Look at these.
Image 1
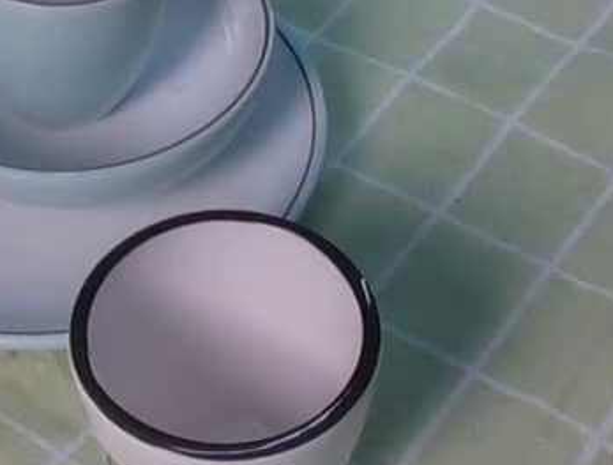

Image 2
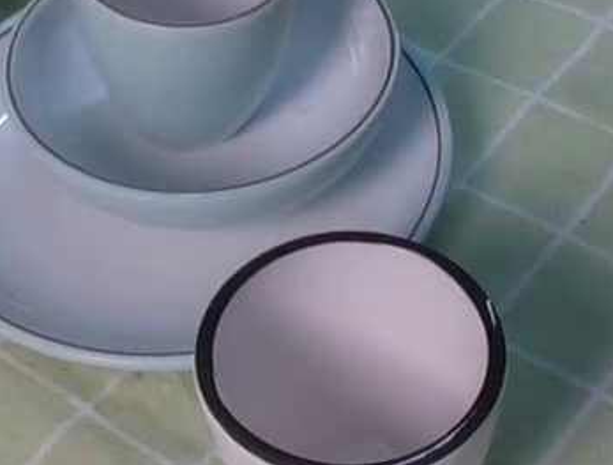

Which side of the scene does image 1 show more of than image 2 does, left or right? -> right
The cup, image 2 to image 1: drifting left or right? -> left
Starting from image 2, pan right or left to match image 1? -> right
